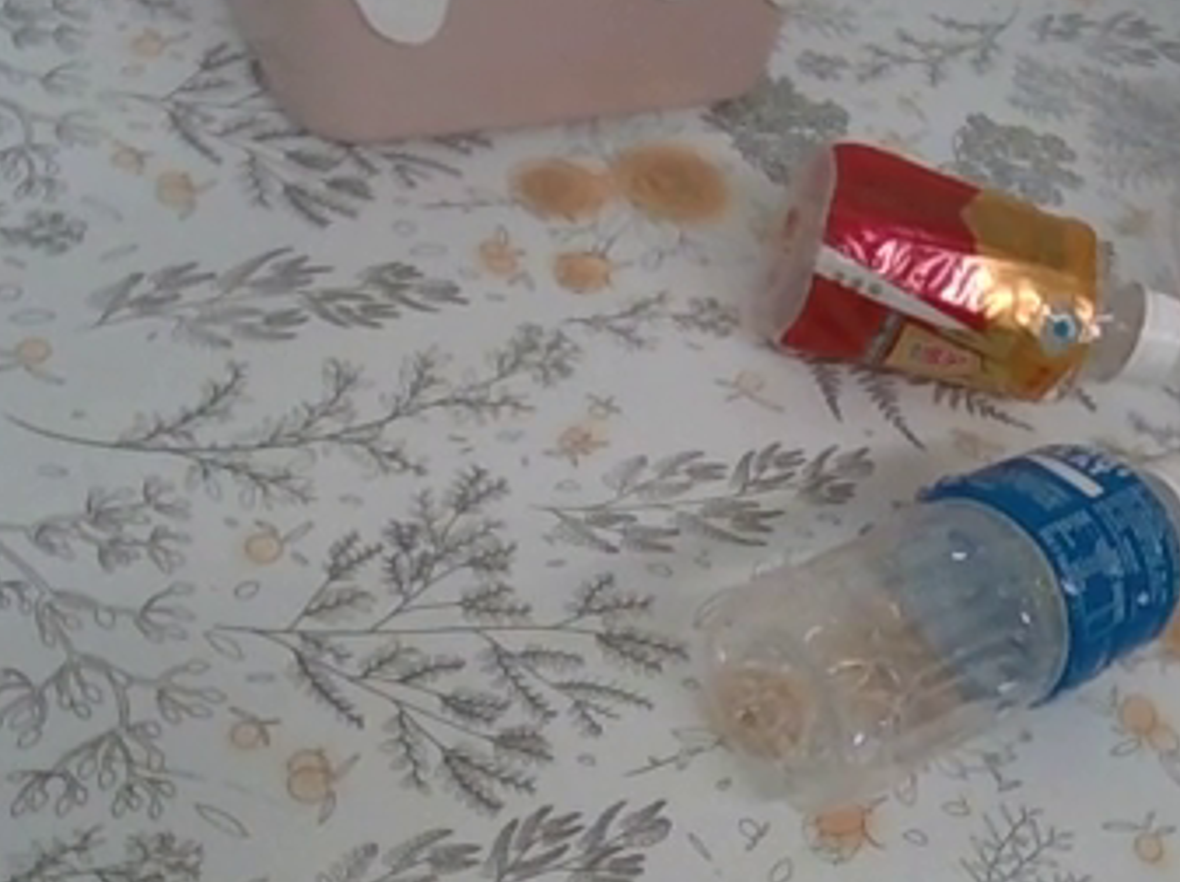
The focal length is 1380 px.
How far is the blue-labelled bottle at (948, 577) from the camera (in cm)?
35.9
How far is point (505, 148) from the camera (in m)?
0.468
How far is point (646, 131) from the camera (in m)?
0.490
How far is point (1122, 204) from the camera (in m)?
0.536
